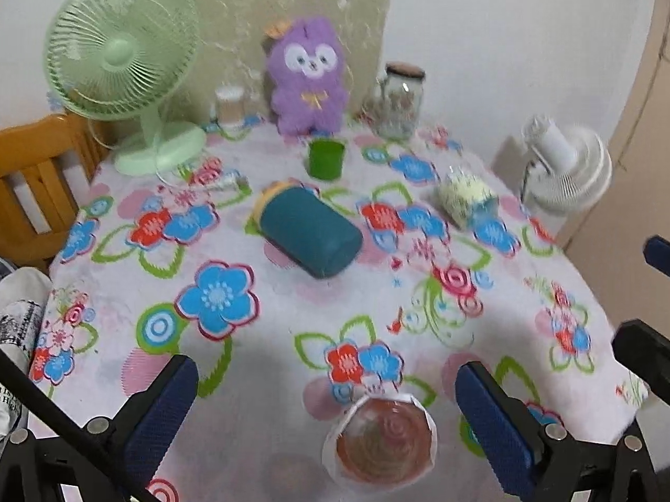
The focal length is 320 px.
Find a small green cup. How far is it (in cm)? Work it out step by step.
Pixel: (325, 159)
Edge pixels: (308, 156), (343, 162)
Apparent span = sqrt((343 - 308)^2 + (162 - 156)^2) = 36 px
Real span: about 4.8 cm
Distance = focal length * real span / apparent span = 320 * 4.8 / 36 = 42.7 cm
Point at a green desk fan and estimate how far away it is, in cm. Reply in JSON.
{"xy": [121, 41], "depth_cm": 24.6}
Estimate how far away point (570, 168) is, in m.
0.634
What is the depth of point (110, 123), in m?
0.482
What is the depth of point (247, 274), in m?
0.326
